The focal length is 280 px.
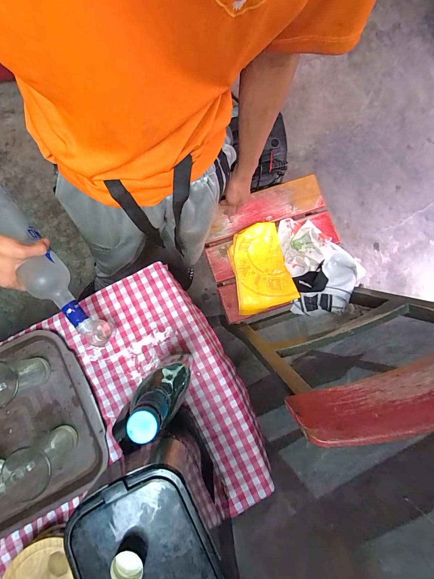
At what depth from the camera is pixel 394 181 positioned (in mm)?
1345

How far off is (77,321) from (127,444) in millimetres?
206

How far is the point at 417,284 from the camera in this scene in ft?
4.213

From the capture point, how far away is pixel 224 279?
2.757ft

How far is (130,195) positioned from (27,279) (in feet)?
0.737

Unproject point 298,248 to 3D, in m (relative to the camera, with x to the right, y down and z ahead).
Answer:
(0.236, -0.128, 0.843)

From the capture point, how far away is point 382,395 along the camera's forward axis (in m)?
0.429

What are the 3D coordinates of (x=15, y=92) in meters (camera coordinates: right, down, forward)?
(-0.968, -0.948, 1.218)

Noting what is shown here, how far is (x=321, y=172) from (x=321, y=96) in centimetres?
41.7

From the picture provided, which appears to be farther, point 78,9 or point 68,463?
point 68,463

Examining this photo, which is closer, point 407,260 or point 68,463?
point 68,463

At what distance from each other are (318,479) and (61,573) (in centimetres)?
44.6

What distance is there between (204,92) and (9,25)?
0.605ft

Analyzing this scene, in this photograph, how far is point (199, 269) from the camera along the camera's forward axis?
1.257 metres

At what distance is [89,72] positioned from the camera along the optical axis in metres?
0.246

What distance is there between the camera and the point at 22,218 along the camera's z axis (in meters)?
0.468

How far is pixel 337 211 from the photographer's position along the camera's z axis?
1312 mm

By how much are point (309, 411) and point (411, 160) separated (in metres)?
1.479

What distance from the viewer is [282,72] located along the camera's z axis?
13.76 inches

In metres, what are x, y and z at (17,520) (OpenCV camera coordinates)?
(-0.345, 0.390, 0.488)

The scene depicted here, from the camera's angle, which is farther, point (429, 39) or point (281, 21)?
point (429, 39)

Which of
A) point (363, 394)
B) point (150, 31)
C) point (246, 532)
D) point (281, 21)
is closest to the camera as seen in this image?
point (150, 31)

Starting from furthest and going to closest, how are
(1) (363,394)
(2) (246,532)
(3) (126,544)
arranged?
(2) (246,532)
(1) (363,394)
(3) (126,544)
